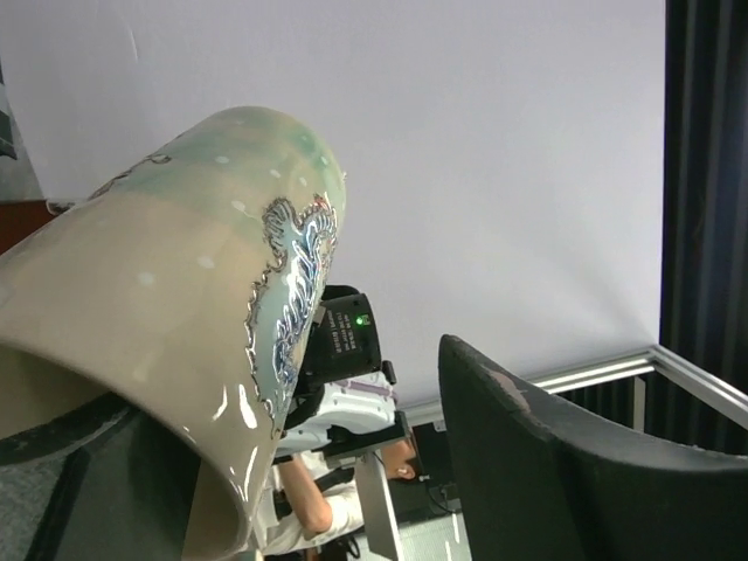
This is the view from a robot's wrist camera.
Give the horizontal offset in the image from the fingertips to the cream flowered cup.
left by 0.036 m
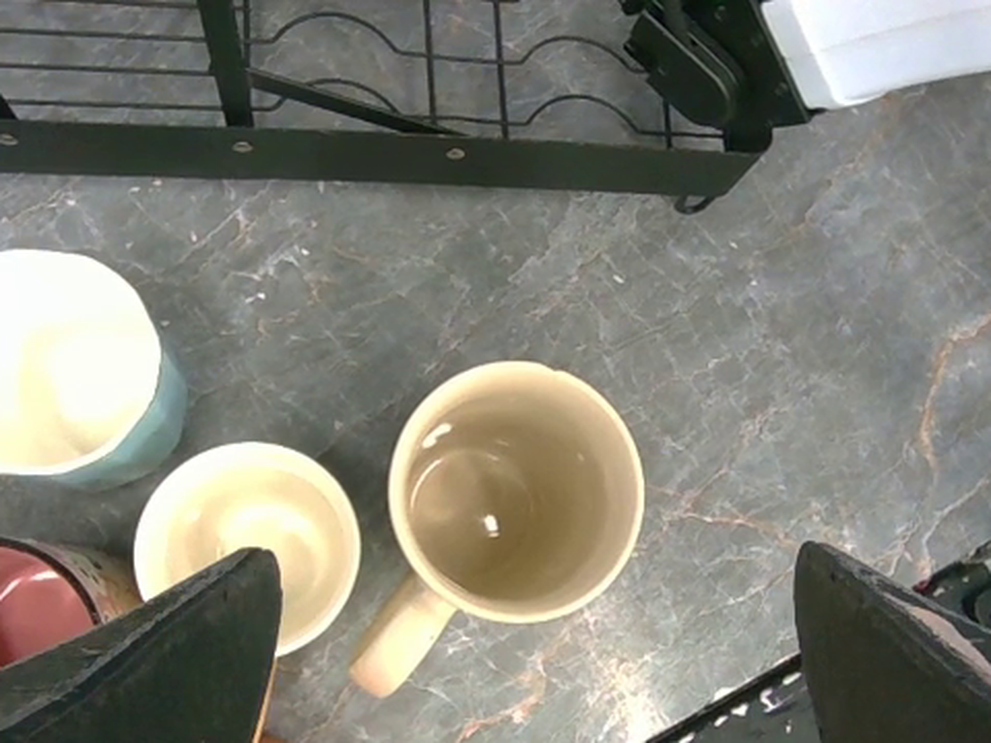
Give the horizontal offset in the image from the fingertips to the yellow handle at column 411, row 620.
left by 0.044 m
